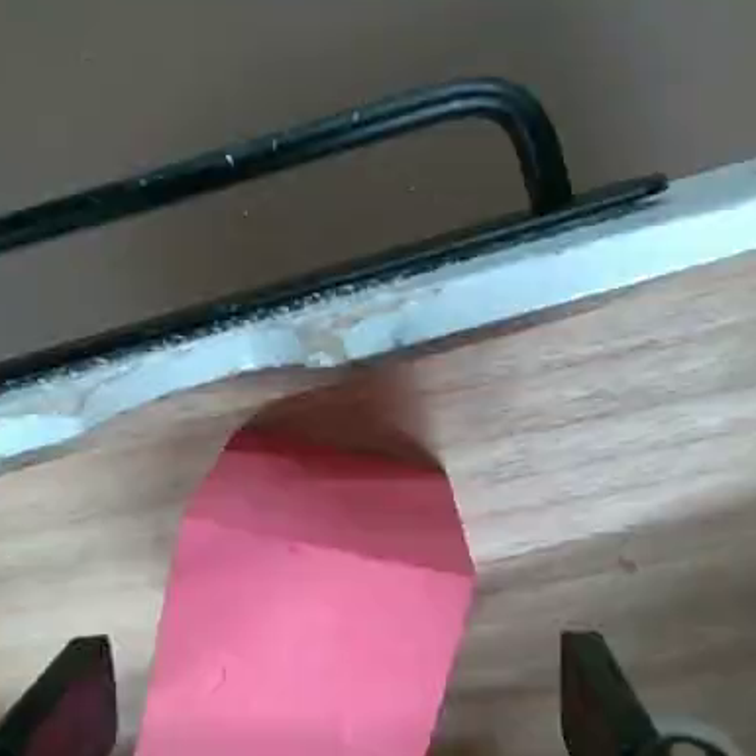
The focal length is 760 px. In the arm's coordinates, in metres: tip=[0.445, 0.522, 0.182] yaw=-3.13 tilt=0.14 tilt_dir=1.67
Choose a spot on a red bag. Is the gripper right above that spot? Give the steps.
Red bag: at (309, 650)
Where the gripper would land: (343, 636)
Gap right in the picture: about -0.006 m
Gap up in the picture: about 0.002 m
Picture right, in the arm's axes = (cos(yaw), sin(yaw)) = (cos(-3.13), sin(-3.13)) = (-1.000, -0.012)
Picture up, in the arm's axes = (-sin(yaw), cos(yaw)) = (0.012, -1.000)
Move = gap right * picture right + gap up * picture up = -0.006 * (-1.000, -0.012) + 0.002 * (0.012, -1.000) = (0.006, -0.002) m
New position = tip + move = (0.445, 0.522) + (0.006, -0.002) = (0.451, 0.520) m
Length of the move = sqrt(0.006^2 + (-0.002)^2) = 0.006 m
Lined up (within 0.02 m)? 0.006 < 0.02, so yes
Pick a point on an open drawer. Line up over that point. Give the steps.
Open drawer: at (678, 407)
Where the gripper would land: (343, 636)
Gap right in the picture: about 0.090 m
Gap up in the picture: about 0.029 m
Picture right, in the arm's axes = (cos(yaw), sin(yaw)) = (cos(-3.13), sin(-3.13)) = (-1.000, -0.012)
Picture up, in the arm's axes = (-sin(yaw), cos(yaw)) = (0.012, -1.000)
Move = gap right * picture right + gap up * picture up = 0.090 * (-1.000, -0.012) + 0.029 * (0.012, -1.000) = (-0.090, -0.030) m
New position = tip + move = (0.445, 0.522) + (-0.090, -0.030) = (0.355, 0.492) m
Length of the move = sqrt((-0.090)^2 + (-0.030)^2) = 0.095 m
Lined up before moving (within 0.02 m)? 0.095 >= 0.02, so no
